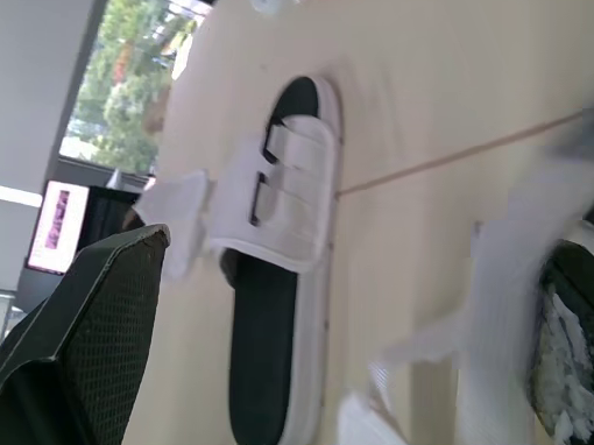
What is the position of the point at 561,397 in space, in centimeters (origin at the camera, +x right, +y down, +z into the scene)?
(4.4, 2.9, 7.6)

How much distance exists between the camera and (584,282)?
0.236 feet

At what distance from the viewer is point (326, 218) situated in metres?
0.296

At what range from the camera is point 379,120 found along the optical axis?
0.948ft

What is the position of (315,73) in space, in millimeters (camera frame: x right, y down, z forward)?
(15, -127, 385)

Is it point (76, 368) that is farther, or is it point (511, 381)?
point (511, 381)

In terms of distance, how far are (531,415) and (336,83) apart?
0.988 feet

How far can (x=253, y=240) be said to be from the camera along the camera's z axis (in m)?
0.284

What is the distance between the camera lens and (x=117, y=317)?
0.073m

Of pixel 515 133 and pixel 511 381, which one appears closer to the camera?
pixel 511 381

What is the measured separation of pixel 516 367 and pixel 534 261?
20 mm

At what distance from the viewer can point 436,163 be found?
243 mm

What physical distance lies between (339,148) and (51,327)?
0.873 ft

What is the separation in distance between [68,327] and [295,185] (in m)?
0.244

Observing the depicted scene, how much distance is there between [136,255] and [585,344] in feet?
0.250

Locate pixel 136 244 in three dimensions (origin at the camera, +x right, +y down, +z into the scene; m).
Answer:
(-0.030, 0.004, 0.084)

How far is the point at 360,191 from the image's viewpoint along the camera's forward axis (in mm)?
289

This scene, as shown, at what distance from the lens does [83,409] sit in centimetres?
6.2

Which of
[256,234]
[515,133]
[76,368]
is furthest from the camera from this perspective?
[256,234]

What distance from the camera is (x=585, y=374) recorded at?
7.0 centimetres

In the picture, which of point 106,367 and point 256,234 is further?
point 256,234

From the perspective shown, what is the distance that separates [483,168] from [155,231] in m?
0.169

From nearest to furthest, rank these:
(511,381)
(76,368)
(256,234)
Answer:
(76,368) → (511,381) → (256,234)
